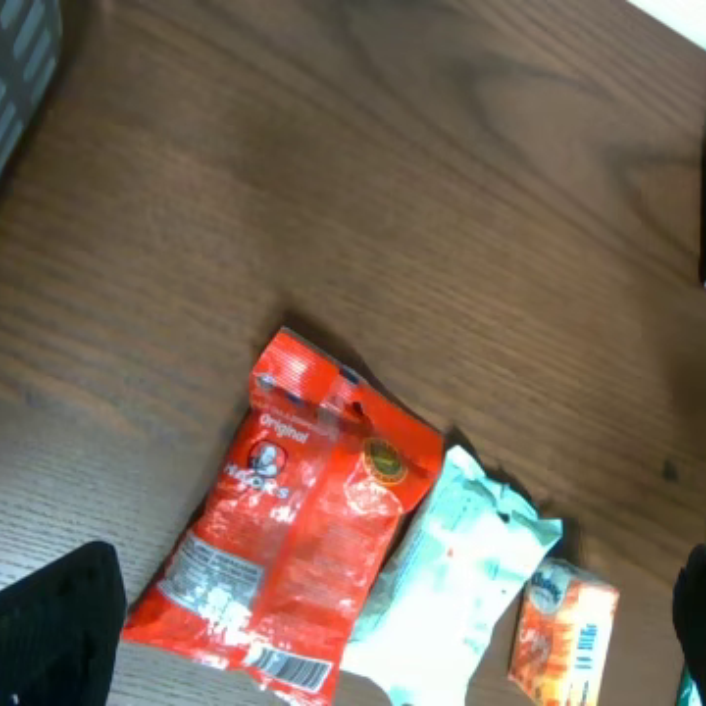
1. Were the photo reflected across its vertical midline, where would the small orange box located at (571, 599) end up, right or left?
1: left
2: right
1: left
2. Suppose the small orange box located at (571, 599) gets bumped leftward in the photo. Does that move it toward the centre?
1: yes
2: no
1: yes
